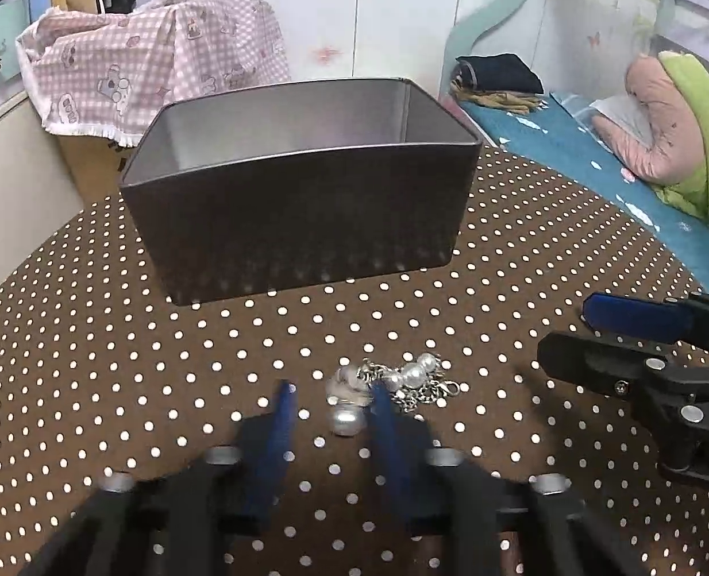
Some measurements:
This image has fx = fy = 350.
(1) Please tell me the depth of the surface at column 519, row 239 as seen from the camera. Use a full sentence.
Solution: The distance between the lens and the surface at column 519, row 239 is 19.7 cm.
(2) distance from camera to the surface at column 393, row 488? Use a full sentence.
Solution: The camera depth at the surface at column 393, row 488 is 7.0 cm.
(3) Assess if the surface at column 61, row 478 is at a larger distance from the camera than the surface at column 525, row 490. Write 1 for yes and 0 for no.
Solution: 1
(4) Range to the surface at column 203, row 123? Use a full sentence.
Solution: The image puts the surface at column 203, row 123 at a depth of 17.6 cm.
(5) Could you estimate how far the surface at column 465, row 232 is from the camera? Use a full sentence.
Solution: In this image, the depth of the surface at column 465, row 232 is roughly 19.8 cm.
(6) Give the depth of the surface at column 551, row 368 relative to the camera. Use a full sentence.
Solution: From the viewpoint of this photo, the surface at column 551, row 368 is 11.8 cm away.
(7) Checking: how far is the surface at column 551, row 368 from the surface at column 203, row 123? Use a full sentence.
Solution: In the real scene, the surface at column 551, row 368 and the surface at column 203, row 123 are separated by 21.3 cm, point to point.
